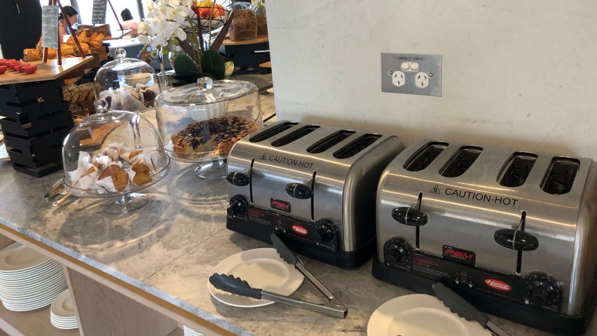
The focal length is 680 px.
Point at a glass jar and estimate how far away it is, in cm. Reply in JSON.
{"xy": [113, 158], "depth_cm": 157.3}
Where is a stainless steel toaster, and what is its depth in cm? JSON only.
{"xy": [309, 189], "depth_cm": 125.0}
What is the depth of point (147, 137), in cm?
172.9
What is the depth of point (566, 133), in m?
1.28
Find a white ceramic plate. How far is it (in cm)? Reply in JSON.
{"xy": [257, 277], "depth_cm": 126.3}
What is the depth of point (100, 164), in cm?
154.3
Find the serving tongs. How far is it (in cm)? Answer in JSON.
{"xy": [266, 294], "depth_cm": 118.6}
